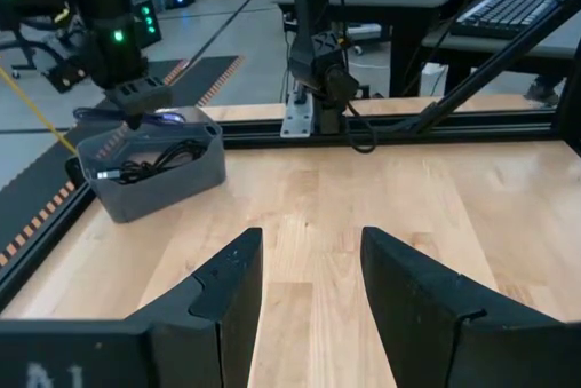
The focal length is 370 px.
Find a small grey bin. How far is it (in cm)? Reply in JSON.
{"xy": [130, 200], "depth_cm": 50.1}
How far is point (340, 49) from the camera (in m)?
0.547
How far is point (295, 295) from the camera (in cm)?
39.1
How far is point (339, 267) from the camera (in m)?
0.415
